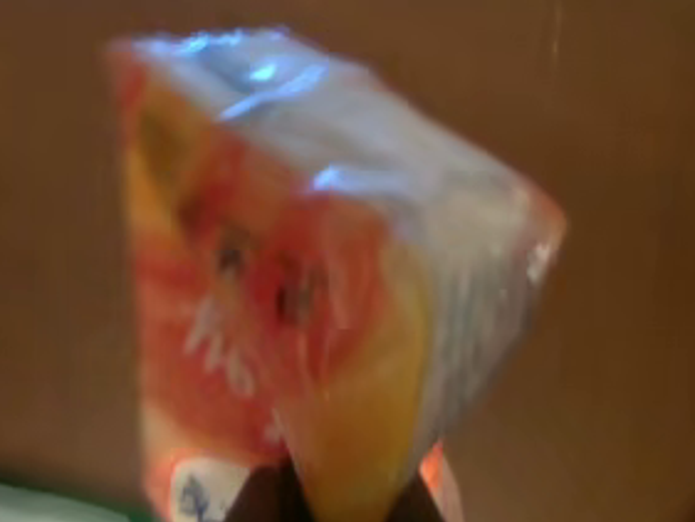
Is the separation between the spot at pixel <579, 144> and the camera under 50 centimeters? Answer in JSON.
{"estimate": true}
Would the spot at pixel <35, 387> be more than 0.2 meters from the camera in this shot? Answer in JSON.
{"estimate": true}
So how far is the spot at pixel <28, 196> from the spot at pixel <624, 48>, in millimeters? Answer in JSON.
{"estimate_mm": 298}
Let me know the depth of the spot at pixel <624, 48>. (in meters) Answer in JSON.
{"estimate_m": 0.410}
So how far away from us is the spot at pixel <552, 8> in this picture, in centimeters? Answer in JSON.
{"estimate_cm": 39.8}
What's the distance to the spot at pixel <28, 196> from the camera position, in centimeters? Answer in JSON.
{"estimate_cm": 33.0}
